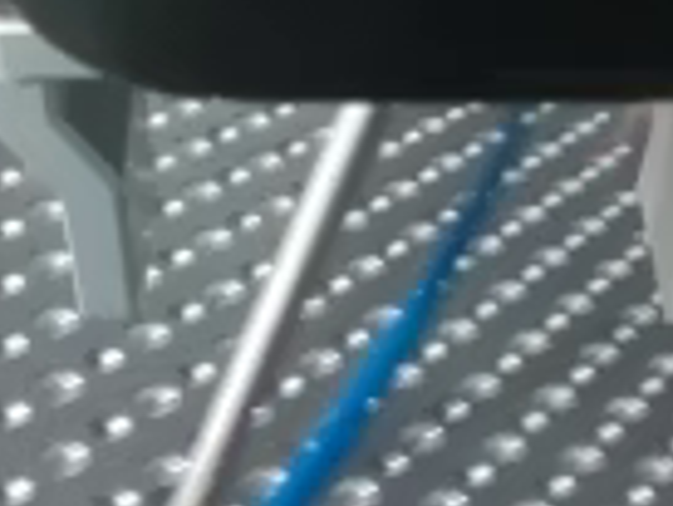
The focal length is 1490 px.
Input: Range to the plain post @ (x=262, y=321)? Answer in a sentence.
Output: The distance between the lens and the plain post @ (x=262, y=321) is 23.9 cm.
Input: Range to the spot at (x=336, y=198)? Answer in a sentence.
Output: The distance between the lens and the spot at (x=336, y=198) is 22.5 cm.
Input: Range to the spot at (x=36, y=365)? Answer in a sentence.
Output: The distance between the lens and the spot at (x=36, y=365) is 29.6 cm.
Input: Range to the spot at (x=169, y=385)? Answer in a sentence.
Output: The distance between the lens and the spot at (x=169, y=385) is 30.5 cm.
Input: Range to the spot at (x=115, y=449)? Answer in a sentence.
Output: The distance between the lens and the spot at (x=115, y=449) is 28.4 cm.
